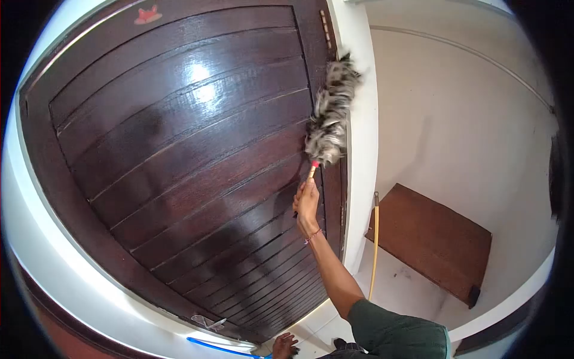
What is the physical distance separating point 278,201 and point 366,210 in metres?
0.601

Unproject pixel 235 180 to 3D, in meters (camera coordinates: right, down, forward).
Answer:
(-0.119, 0.004, 0.438)

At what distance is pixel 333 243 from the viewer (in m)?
0.889

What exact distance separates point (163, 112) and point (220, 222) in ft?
1.021

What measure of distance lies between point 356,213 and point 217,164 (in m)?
0.717

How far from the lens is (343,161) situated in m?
0.650

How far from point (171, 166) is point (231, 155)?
0.142m

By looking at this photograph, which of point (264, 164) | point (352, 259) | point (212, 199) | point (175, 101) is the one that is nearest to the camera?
point (175, 101)

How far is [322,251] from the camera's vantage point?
42.6cm

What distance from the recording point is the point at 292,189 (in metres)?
0.564

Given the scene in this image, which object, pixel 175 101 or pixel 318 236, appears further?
pixel 318 236

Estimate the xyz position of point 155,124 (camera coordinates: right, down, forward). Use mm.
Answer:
(-263, -110, 294)

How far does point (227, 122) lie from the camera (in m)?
0.372

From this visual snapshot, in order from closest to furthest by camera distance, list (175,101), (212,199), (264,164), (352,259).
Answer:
1. (175,101)
2. (212,199)
3. (264,164)
4. (352,259)

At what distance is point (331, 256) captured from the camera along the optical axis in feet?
1.344

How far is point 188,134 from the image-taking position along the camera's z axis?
33.1cm

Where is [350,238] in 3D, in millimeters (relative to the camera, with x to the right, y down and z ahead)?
(371, 338, 942)

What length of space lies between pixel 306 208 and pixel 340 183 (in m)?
0.293

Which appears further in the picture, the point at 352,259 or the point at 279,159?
the point at 352,259

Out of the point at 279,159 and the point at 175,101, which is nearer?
the point at 175,101

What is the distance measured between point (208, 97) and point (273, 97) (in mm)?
159

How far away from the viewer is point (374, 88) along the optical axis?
1.905ft

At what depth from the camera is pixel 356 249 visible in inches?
43.59
